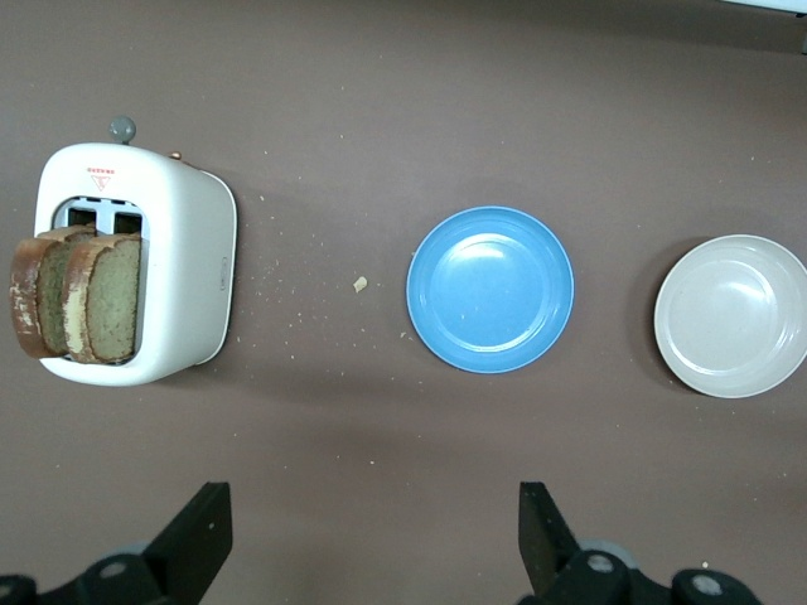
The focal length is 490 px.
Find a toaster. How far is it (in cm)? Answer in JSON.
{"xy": [121, 188], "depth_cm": 43.3}
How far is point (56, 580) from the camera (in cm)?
63.6
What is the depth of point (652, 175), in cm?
59.6
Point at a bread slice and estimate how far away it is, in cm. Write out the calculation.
Pixel: (98, 295)
Opposite edges: (96, 361), (103, 236)
Apparent size = √((103 − 96)² + (361 − 236)²) = 125 px
Actual size ≈ 10.4 cm
Depth = focal length × actual size ÷ apparent size = 490 × 10.4 ÷ 125 = 40.8 cm
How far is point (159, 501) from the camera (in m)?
0.627
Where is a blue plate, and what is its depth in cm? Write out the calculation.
Pixel: (492, 280)
Opposite edges: (407, 289), (573, 289)
Apparent size = 573 − 407 = 166 px
Actual size ≈ 19.8 cm
Depth = focal length × actual size ÷ apparent size = 490 × 19.8 ÷ 166 = 58.4 cm
